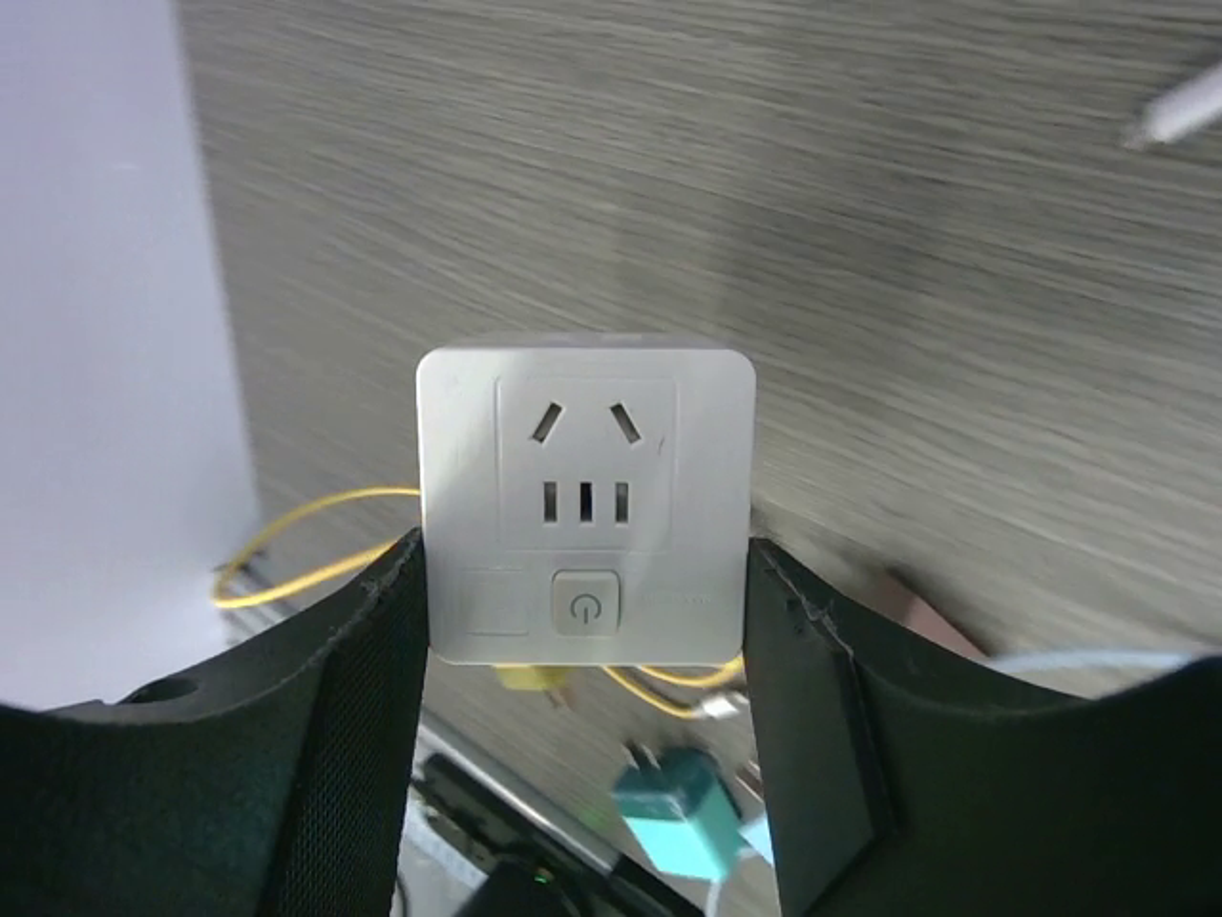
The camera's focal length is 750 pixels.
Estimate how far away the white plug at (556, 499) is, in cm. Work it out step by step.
Real size ≈ 5.6 cm
Edge pixels: (422, 499), (749, 499)
Apparent size = 749 - 422 = 327 px
Distance from the camera = focal length · real size / apparent size = 750 · 5.6 / 327 = 12.8 cm
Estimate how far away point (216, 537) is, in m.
0.506
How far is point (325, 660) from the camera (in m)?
0.086
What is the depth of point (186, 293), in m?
0.415
